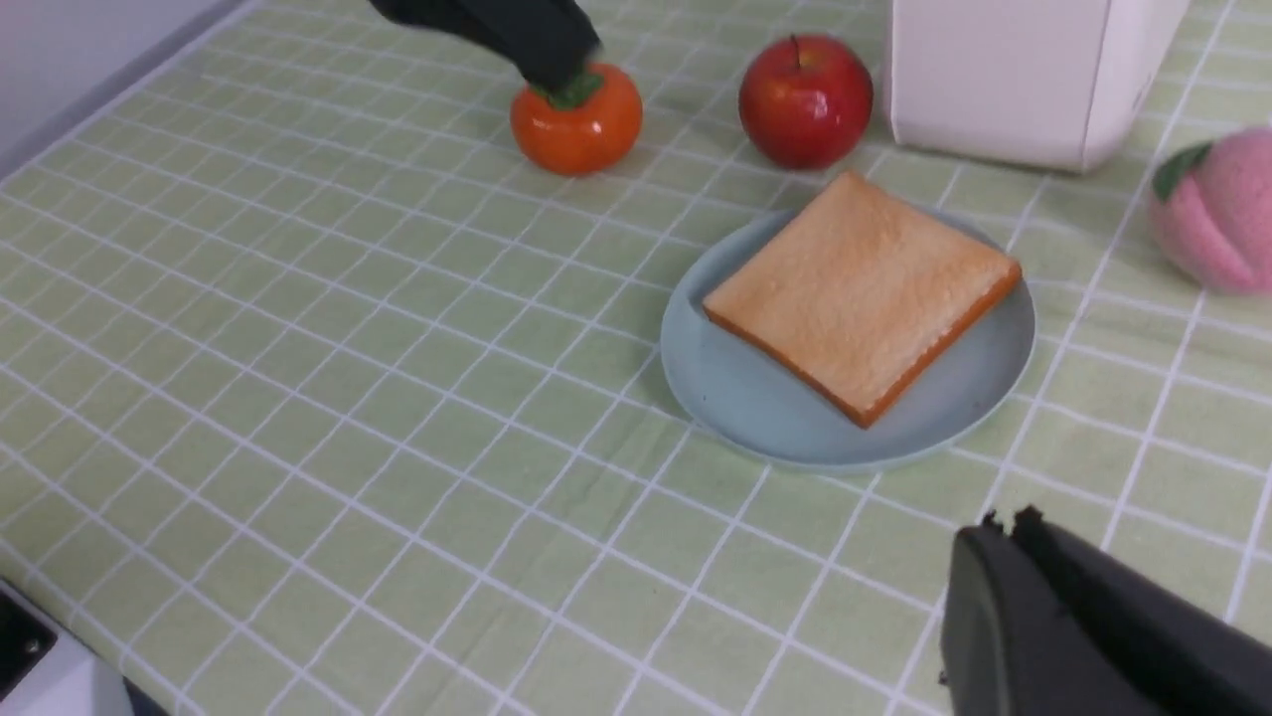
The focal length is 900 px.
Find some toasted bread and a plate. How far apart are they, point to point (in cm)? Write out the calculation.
Toasted bread: at (859, 294), depth ~ 45.6 cm
Plate: at (743, 396), depth ~ 46.3 cm
Offset across the image ~ 7.7 cm
Depth offset = 46.3 - 45.6 = 0.7 cm
Straight-line distance = sqrt(offset across the image**2 + depth offset**2) = sqrt(7.7**2 + 0.7**2) = 7.7 cm
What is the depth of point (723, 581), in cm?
40.4
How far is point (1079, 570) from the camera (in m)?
0.096
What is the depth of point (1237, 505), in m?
0.368
